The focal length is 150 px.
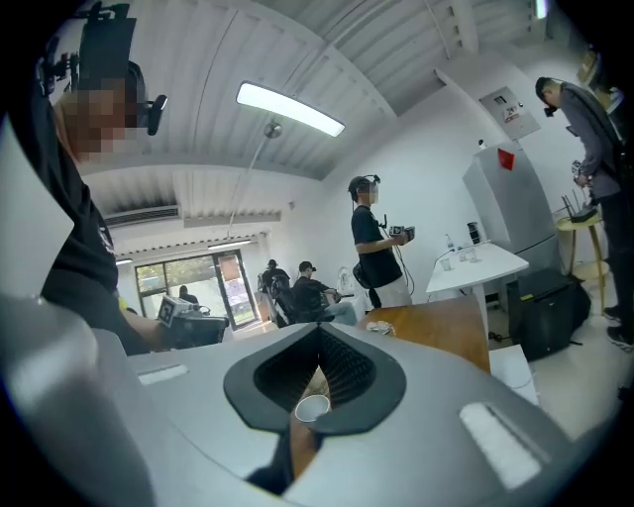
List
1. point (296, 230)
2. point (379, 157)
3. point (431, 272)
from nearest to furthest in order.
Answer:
1. point (431, 272)
2. point (379, 157)
3. point (296, 230)

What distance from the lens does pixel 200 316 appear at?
300 millimetres

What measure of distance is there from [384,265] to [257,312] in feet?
16.042

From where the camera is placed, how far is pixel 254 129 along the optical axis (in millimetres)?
1449

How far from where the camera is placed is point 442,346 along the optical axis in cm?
33.5

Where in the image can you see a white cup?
[312,406]

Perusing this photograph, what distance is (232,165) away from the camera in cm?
169.9

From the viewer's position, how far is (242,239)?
470.8cm

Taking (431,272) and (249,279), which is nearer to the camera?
(431,272)

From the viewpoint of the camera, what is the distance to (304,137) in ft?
6.064

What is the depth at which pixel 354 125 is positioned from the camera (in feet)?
5.914

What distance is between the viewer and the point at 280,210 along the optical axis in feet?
12.994

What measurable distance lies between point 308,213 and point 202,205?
2190 mm

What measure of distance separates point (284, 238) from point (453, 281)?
379.7 centimetres

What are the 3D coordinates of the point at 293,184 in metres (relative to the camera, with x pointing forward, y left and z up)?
(2.934, 0.525, 1.341)

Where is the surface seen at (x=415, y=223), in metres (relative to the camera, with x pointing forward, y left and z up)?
(1.694, -1.221, 0.331)

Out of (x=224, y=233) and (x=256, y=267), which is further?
(x=256, y=267)

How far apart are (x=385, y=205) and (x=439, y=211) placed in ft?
2.325
